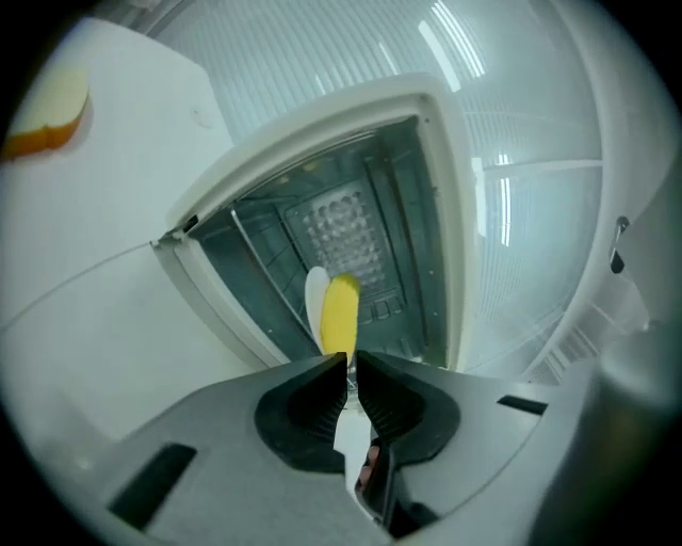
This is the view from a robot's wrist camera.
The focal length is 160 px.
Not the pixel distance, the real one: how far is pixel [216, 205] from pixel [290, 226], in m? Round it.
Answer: around 0.23 metres
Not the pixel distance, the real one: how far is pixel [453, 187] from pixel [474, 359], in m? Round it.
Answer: around 1.10 metres
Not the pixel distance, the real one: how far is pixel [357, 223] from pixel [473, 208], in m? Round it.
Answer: around 0.26 metres
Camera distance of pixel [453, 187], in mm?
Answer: around 91 millimetres
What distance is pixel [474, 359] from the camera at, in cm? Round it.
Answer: around 72 centimetres
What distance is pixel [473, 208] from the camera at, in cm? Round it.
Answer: around 9 centimetres
